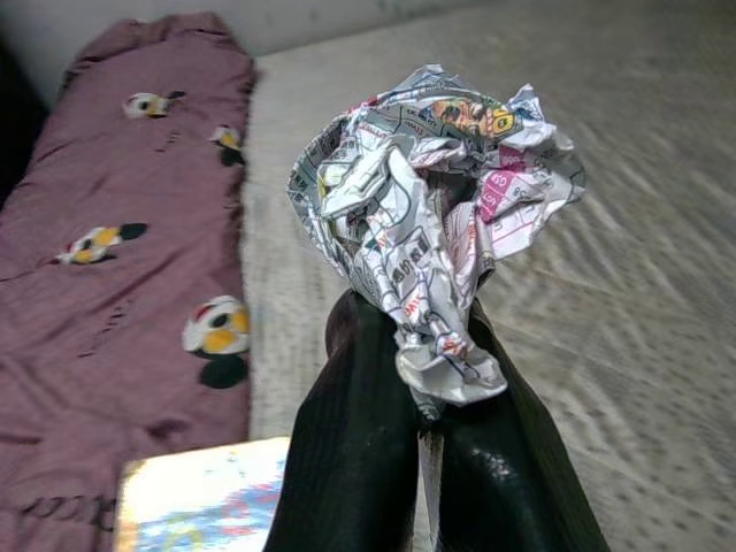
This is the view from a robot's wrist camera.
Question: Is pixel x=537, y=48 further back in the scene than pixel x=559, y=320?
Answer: Yep.

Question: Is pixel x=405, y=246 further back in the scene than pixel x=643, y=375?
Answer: Nope.

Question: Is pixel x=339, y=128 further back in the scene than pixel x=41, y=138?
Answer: Nope.

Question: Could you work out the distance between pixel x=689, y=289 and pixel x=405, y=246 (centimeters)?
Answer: Roughly 55.2 cm.

